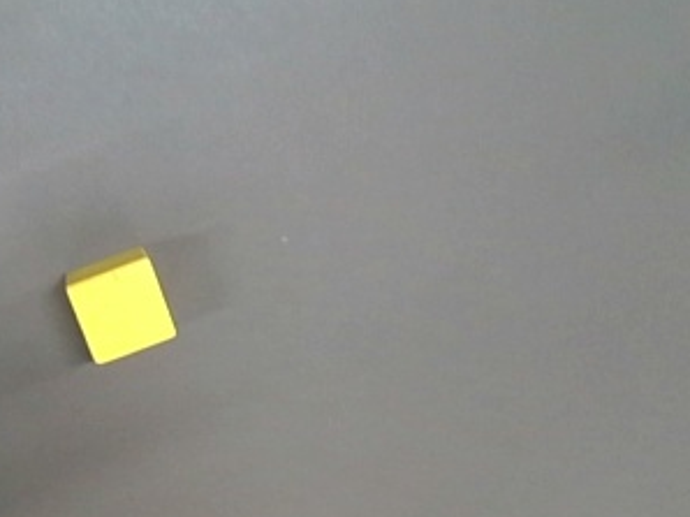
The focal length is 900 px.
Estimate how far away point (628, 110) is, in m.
0.573
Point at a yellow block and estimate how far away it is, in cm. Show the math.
Pixel: (114, 293)
Opposite edges: (103, 260), (137, 351)
Size in pixels = √((137 − 103)² + (351 − 260)²) = 97 px
Actual size ≈ 5.6 cm
Distance = focal length × actual size ÷ size in pixels = 900 × 5.6 ÷ 97 = 52.0 cm
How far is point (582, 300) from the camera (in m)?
0.604
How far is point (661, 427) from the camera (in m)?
0.641
